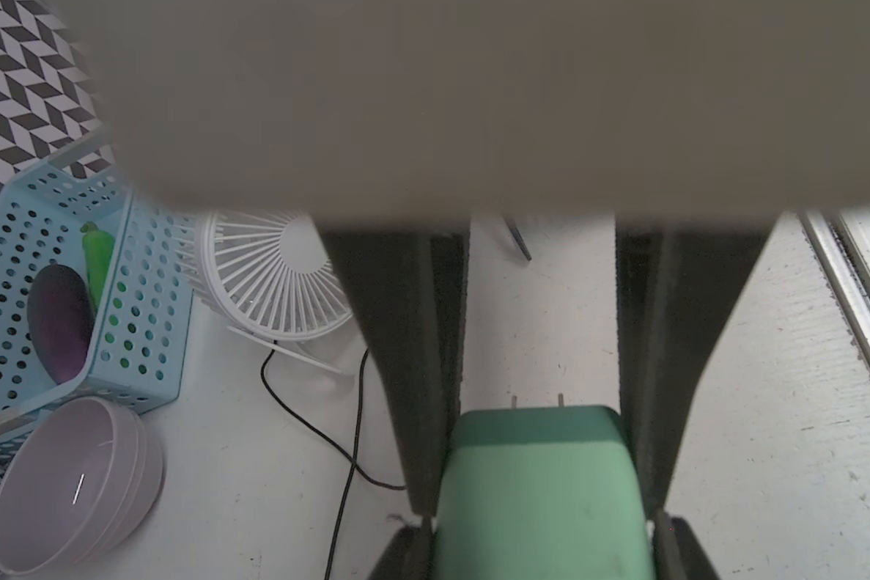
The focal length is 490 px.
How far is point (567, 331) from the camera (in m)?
0.331
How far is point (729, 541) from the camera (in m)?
0.258
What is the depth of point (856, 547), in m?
0.240
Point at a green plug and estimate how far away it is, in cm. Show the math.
Location: (542, 554)
Edge pixels: (435, 538), (651, 538)
Span in the image = 651 - 435 = 216 px
Real span ≈ 3.4 cm
Distance = focal length * real span / span in the image = 490 * 3.4 / 216 = 7.7 cm
